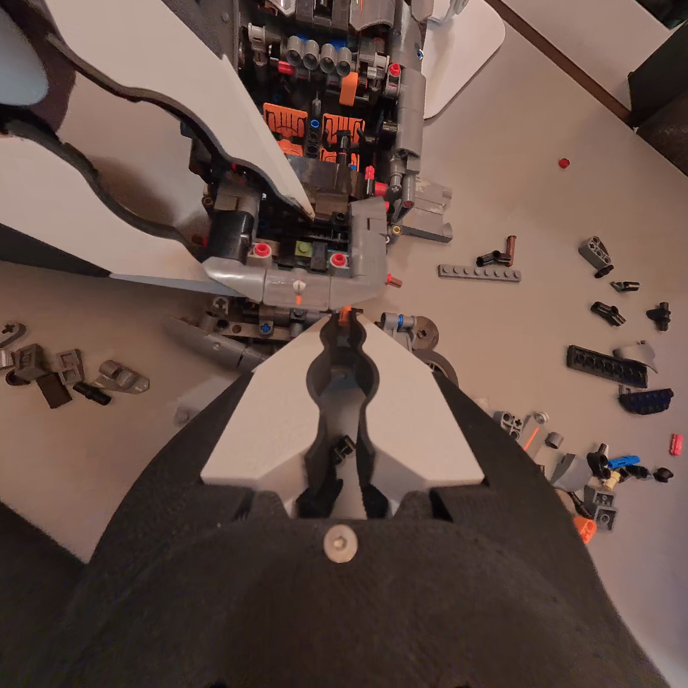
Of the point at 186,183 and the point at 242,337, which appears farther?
the point at 186,183

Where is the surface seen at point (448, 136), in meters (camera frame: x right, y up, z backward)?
(0.082, 0.163, -0.227)

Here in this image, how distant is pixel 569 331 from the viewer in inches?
8.33

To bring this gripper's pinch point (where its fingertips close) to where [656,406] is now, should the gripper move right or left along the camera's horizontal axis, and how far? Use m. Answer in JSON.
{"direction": "right", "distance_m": 0.221}

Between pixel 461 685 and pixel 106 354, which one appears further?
pixel 106 354

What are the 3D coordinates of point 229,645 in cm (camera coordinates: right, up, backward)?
(-1.5, -4.1, -3.9)

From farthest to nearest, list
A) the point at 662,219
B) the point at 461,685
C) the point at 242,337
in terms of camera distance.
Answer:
the point at 662,219 → the point at 242,337 → the point at 461,685

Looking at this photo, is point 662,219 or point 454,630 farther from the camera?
point 662,219

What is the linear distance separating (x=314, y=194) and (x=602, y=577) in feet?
0.923

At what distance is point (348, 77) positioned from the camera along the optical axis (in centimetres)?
14.8

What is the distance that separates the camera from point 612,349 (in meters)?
0.216

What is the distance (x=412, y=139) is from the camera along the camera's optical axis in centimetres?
15.6

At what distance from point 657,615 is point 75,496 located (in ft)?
1.108

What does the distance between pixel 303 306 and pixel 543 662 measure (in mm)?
99

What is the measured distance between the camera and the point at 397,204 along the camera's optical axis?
0.168 m

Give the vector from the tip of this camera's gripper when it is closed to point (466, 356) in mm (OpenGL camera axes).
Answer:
(81, -23, -39)

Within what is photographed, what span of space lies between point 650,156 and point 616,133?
0.131 ft

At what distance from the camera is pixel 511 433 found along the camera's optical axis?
0.181m

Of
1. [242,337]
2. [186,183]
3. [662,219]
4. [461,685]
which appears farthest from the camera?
[662,219]

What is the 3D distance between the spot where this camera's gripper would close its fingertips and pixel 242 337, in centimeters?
5.4

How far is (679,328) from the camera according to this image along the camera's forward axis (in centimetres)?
23.3

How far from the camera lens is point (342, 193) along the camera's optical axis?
0.147 metres

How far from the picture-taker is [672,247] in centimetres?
25.1

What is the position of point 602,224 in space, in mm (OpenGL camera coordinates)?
(215, 100, -240)

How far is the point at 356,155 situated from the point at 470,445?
0.542 feet

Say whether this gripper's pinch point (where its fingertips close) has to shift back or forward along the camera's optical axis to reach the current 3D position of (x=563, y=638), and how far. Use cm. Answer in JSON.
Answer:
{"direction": "back", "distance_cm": 11.3}

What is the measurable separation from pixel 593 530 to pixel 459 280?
174 mm
